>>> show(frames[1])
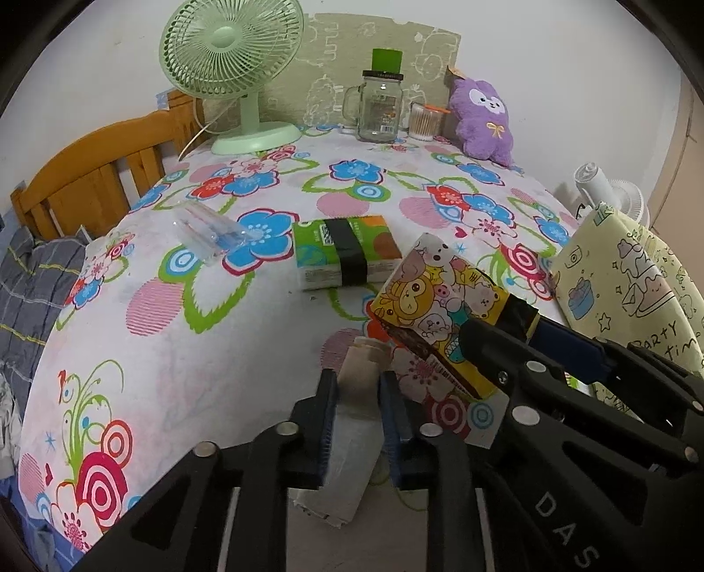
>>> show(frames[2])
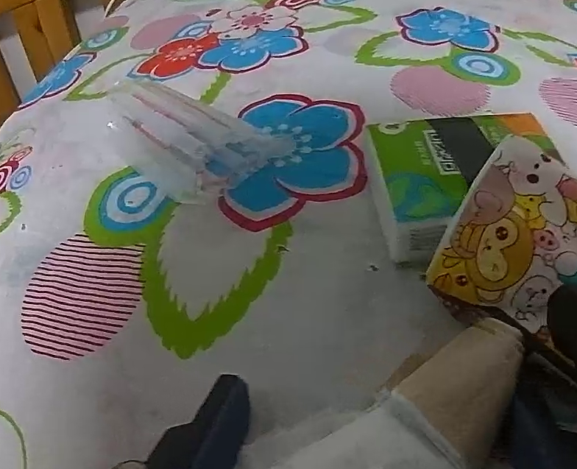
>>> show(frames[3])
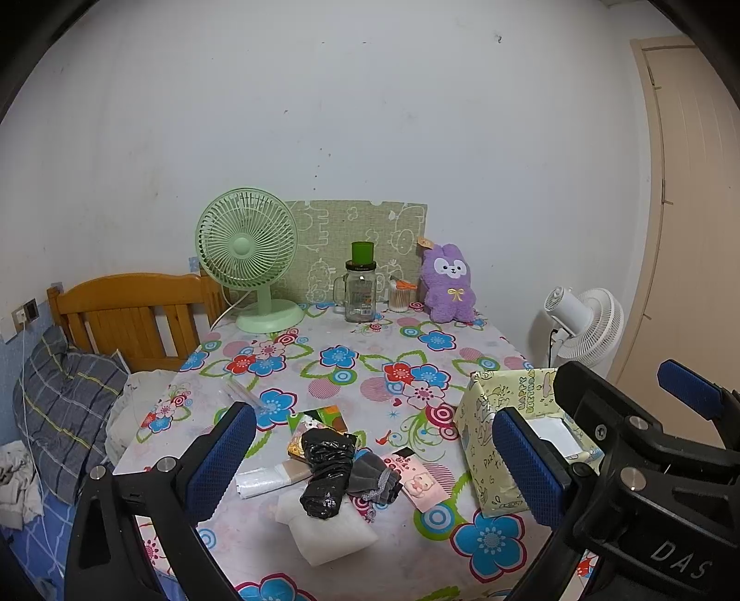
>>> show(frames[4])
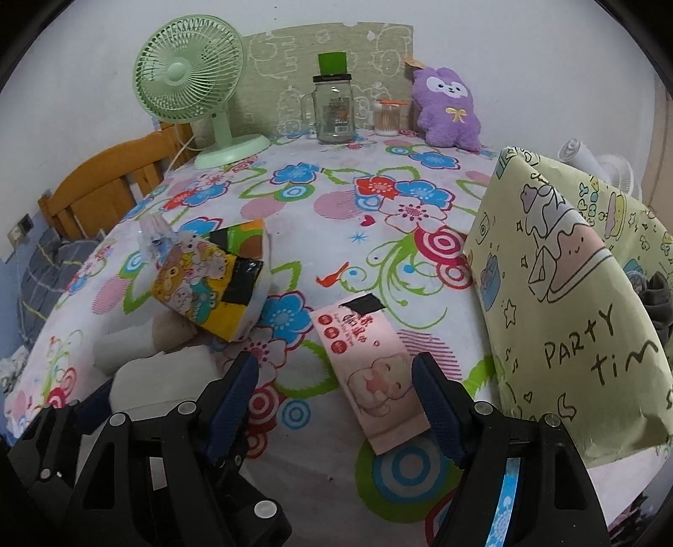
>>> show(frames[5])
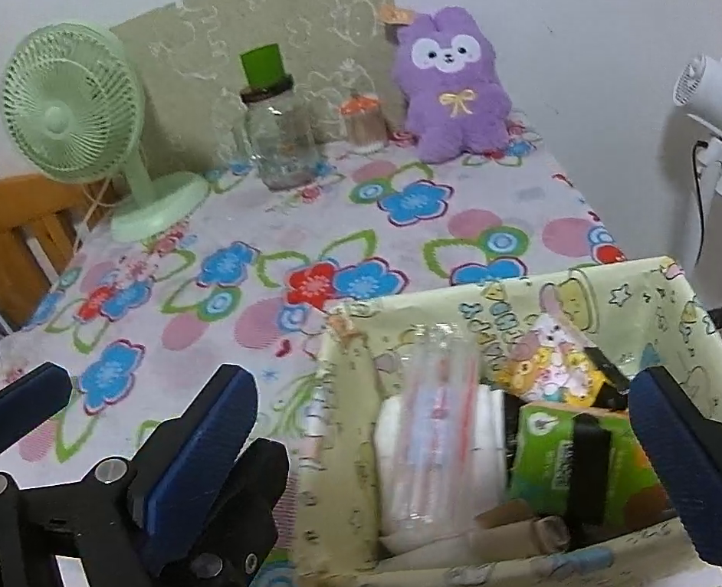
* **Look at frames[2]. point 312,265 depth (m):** 0.153
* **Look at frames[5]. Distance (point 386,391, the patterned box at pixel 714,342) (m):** 0.191
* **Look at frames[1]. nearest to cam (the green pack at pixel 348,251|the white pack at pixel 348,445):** white pack
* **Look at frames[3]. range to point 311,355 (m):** 0.538
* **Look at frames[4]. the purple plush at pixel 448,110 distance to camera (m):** 0.370
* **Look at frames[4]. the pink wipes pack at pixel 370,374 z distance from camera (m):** 0.124
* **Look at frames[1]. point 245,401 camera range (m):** 0.131
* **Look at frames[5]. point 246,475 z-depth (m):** 0.106
